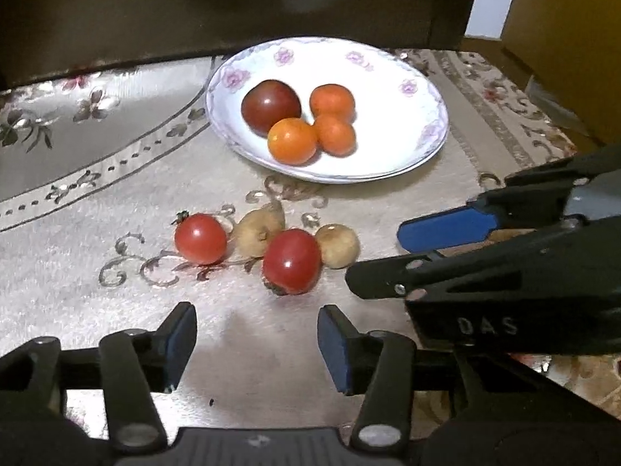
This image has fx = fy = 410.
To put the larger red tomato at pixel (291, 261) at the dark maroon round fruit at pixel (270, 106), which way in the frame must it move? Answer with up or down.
up
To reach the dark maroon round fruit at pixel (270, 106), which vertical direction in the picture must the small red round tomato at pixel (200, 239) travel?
up
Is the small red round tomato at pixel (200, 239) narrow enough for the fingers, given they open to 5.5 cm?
yes
